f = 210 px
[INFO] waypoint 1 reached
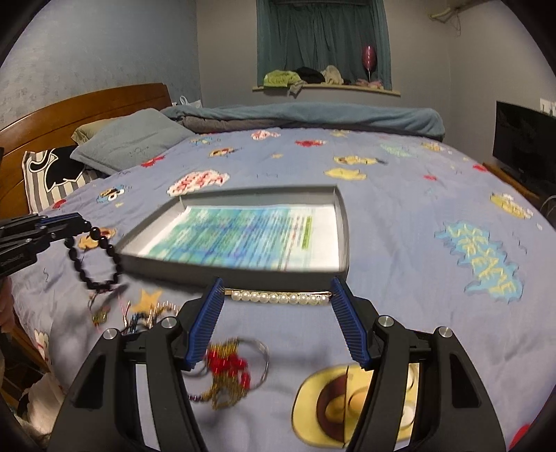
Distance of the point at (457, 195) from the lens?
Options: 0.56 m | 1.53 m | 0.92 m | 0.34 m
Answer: 0.34 m
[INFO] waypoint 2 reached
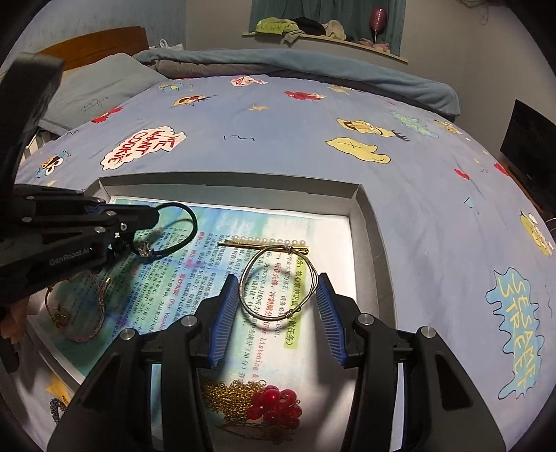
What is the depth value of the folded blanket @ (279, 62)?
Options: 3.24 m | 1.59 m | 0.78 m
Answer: 0.78 m
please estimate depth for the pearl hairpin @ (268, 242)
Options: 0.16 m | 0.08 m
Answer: 0.16 m
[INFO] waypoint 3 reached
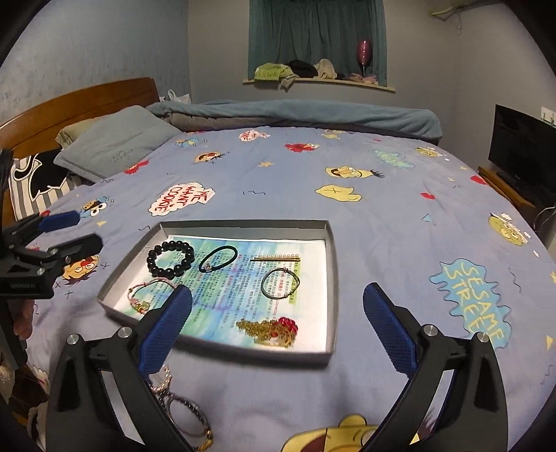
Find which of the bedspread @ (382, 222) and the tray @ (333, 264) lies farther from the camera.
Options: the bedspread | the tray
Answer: the bedspread
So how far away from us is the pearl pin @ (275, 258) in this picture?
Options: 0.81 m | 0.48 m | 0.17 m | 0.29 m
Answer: 0.29 m
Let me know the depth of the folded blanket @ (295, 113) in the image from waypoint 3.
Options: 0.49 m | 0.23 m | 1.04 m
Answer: 1.04 m
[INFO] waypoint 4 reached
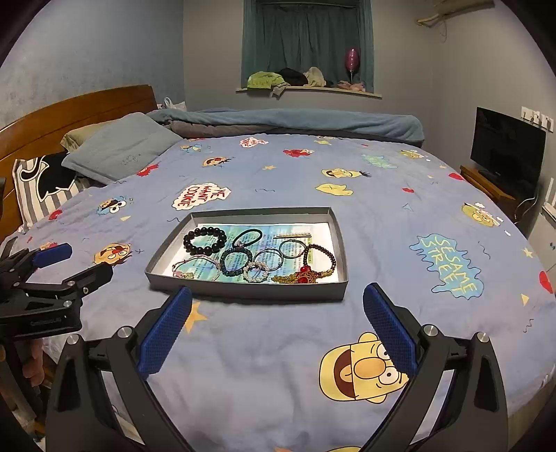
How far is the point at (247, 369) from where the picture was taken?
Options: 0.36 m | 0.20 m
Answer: 0.20 m
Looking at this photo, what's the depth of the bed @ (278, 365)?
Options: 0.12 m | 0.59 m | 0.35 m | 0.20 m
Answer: 0.20 m
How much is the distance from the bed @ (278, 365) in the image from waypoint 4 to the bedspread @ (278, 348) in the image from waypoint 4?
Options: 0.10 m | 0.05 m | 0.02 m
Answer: 0.02 m
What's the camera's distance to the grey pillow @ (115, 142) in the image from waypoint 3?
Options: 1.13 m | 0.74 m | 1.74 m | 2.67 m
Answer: 0.74 m
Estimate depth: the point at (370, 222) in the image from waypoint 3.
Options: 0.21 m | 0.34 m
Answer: 0.34 m
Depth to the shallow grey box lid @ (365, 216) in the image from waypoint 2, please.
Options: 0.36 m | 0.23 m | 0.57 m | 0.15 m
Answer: 0.15 m
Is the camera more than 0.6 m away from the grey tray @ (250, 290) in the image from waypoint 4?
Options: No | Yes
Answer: No
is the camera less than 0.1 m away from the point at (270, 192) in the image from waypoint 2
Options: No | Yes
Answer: No
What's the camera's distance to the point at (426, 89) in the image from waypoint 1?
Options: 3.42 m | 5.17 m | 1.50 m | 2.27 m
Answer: 1.50 m
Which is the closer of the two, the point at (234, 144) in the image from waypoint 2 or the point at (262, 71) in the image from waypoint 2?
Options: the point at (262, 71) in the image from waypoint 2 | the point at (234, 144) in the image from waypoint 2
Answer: the point at (234, 144) in the image from waypoint 2
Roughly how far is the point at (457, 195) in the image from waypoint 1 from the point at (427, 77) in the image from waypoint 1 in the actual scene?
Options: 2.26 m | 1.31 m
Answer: 2.26 m
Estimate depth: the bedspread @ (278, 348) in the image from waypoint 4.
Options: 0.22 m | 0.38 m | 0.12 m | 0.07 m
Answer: 0.22 m
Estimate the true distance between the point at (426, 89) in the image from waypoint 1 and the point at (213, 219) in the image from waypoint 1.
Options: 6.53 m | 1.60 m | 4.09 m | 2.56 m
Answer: 2.56 m
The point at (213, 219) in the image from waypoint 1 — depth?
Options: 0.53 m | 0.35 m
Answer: 0.35 m
